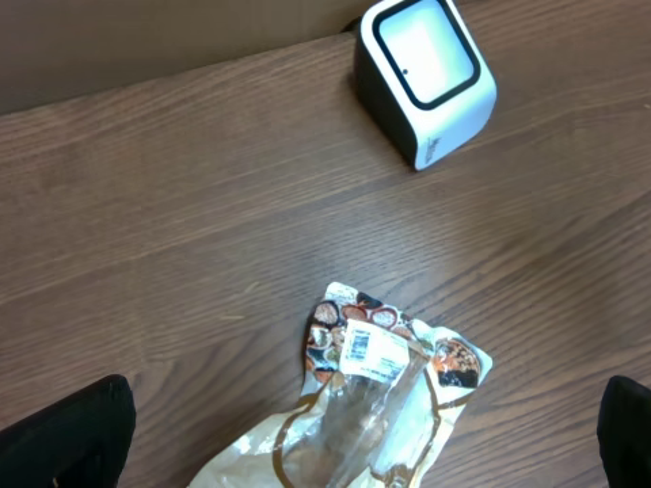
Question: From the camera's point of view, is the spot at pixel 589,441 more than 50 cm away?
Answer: Nope.

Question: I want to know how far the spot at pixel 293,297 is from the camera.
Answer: It's 36.8 cm away.

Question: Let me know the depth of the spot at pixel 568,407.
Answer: About 34.5 cm from the camera.

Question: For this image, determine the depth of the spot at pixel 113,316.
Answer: The depth is 36.2 cm.

